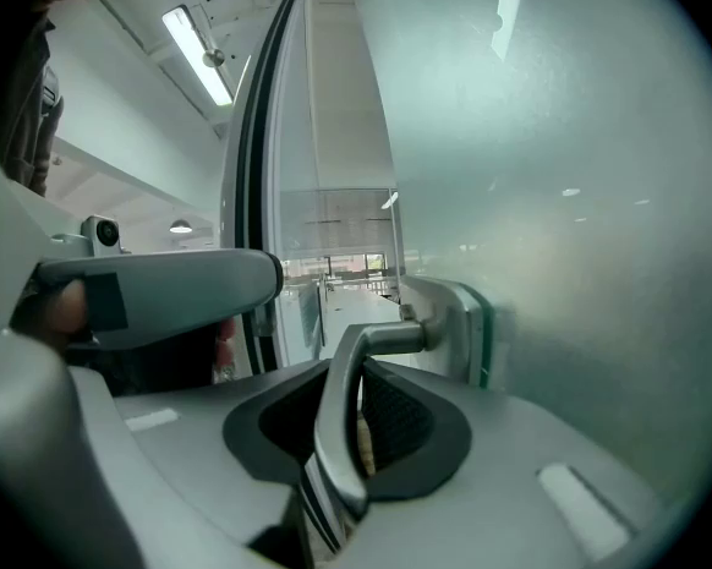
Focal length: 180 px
* **pixel 198,167 depth estimate (m):** 2.12
* **measured depth of pixel 341,129 (m):** 2.62
* **pixel 338,315 range from camera (m):** 1.35
* **depth to pixel 266,234 (m):** 0.25
* **pixel 360,154 depth value (m):** 2.81
* **which farther pixel 224,181 or pixel 327,145:** pixel 327,145
